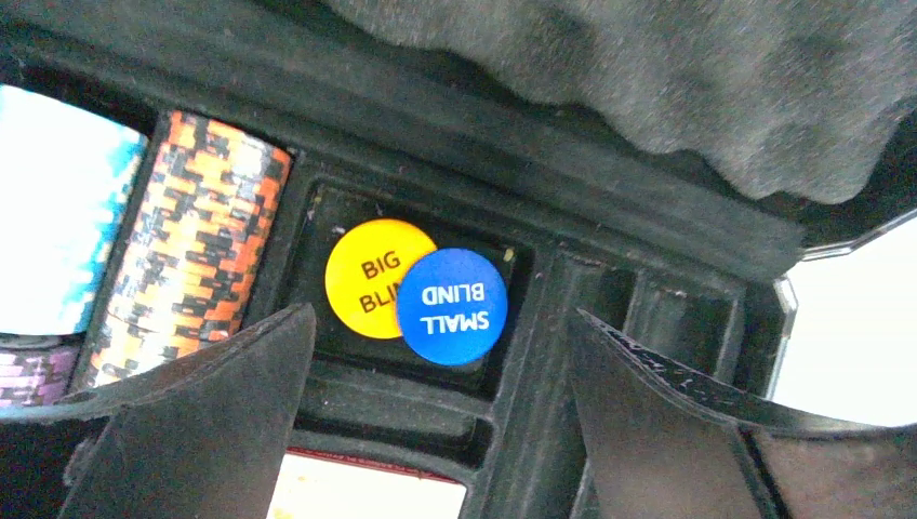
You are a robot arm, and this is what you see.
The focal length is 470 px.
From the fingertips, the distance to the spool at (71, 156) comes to 11.8cm.
